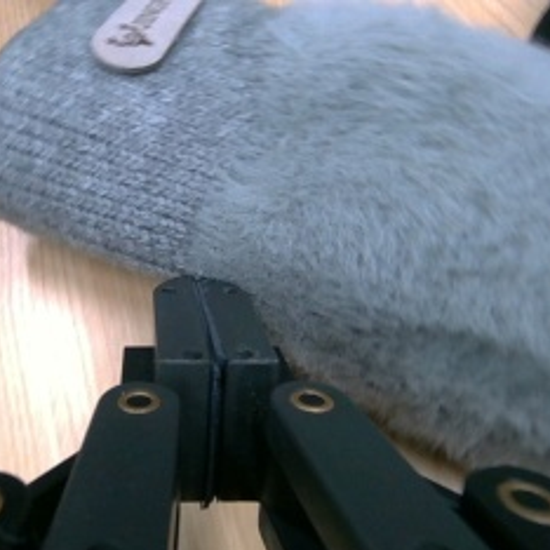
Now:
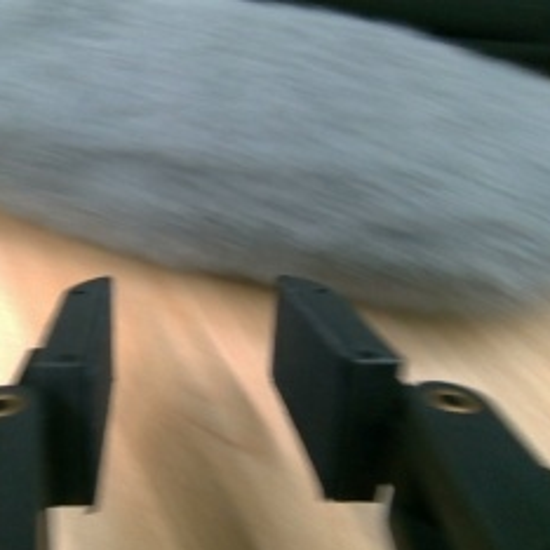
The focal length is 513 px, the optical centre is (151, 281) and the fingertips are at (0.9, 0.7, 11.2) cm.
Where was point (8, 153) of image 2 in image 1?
[284, 296]
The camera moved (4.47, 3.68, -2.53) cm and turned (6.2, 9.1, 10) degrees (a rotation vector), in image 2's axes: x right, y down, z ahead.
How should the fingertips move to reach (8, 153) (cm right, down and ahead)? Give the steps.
In image 1: (284, 296)
Lens distortion: small
Without the rotation = (284, 296) rotated by (-6.2, -9.1, -10) degrees = (206, 335)
Shift in x = 206 - 8 = 198 px
Pixels from centre = 206 - 151 = 55 px
Depth = (focal length * move right - pixels from centre * move ahead) / shift = (513 * 4.47 - 55 * (-2.53)) / 198 = (2293.11 - (-139.15)) / 198 = 2432.26 / 198 = 12.3 cm
Right of the camera = (x - centre x) * depth / focal length = (8 - 151) * 12.3 / 513 = -3.4 cm
Down from the camera = (y - centre y) * depth / focal length = (153 - 281) * 12.3 / 513 = -3.1 cm
Offset = (right, down, depth) - fingertips = (-3.4, -3.1, 12.3) - (0.9, 0.7, 11.2) = (-4.3, -3.8, 1.1) cm
Between the fingers? no
